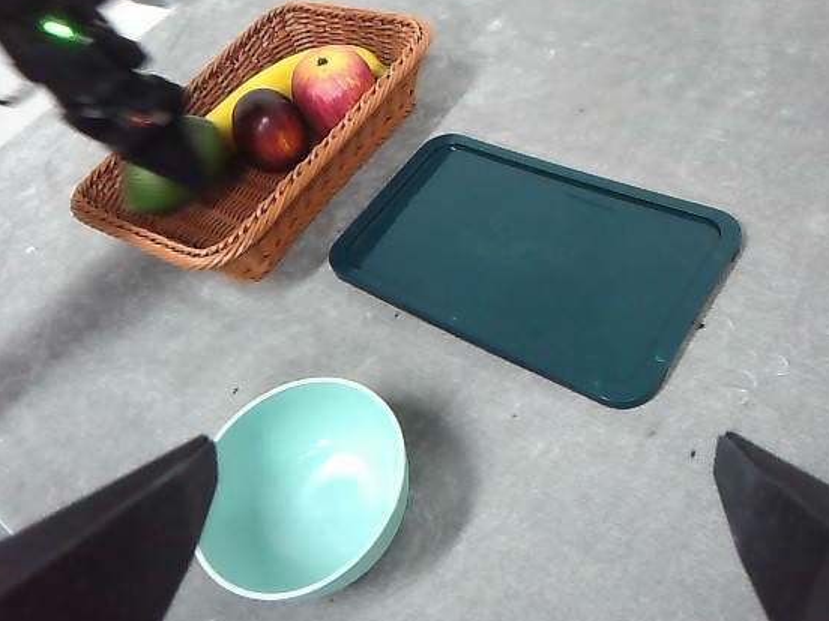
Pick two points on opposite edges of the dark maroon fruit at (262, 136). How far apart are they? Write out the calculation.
True size ≈ 6.1 cm
Edge pixels: (243, 155), (294, 105)
Size in pixels = √((294 - 243)² + (155 - 105)²) = 71 px
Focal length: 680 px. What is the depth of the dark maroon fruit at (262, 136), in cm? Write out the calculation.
Depth = focal length · true size / size in pixels = 680 · 6.1 / 71 = 58.4 cm
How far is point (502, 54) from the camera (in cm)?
63.3
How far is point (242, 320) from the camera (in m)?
0.505
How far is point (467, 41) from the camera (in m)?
0.659
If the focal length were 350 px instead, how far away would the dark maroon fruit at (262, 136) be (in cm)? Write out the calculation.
Depth = focal length · true size / size in pixels = 350 · 6.1 / 71 = 30.1 cm
